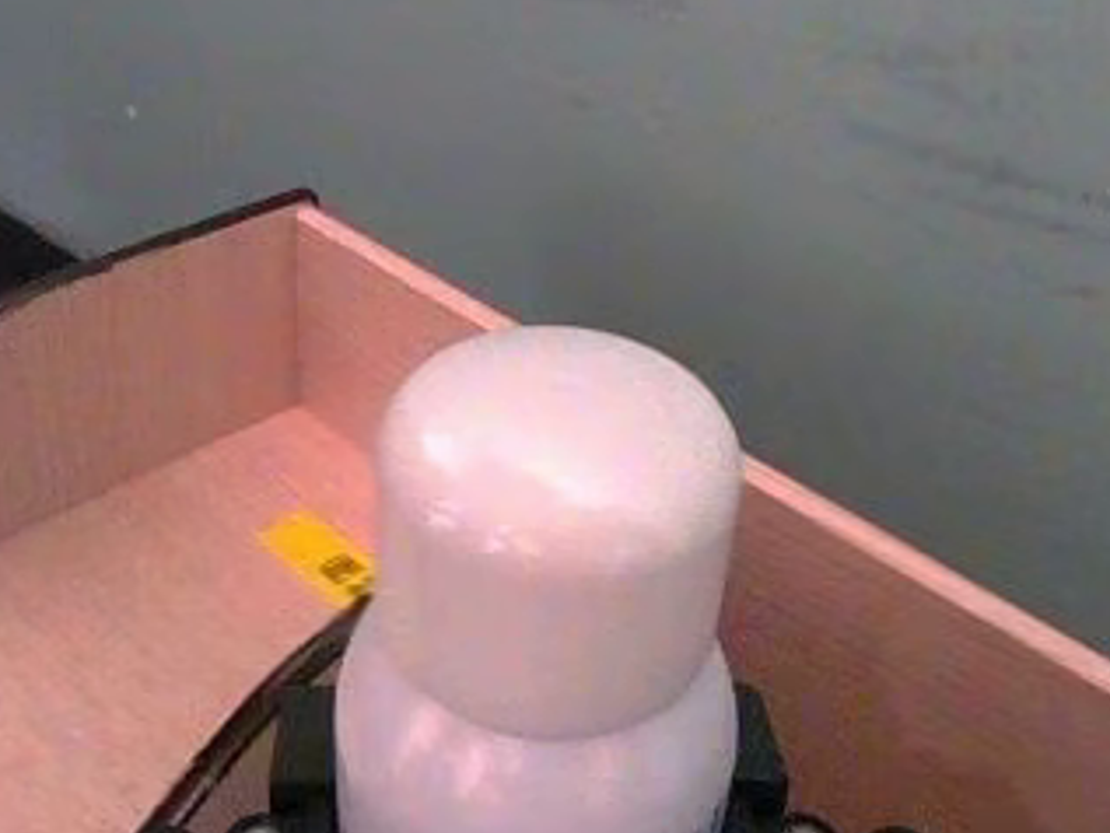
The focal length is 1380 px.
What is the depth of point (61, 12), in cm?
51.4
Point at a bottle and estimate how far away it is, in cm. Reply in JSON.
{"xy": [530, 705], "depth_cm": 12.3}
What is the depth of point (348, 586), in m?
0.284
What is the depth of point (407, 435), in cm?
12.4
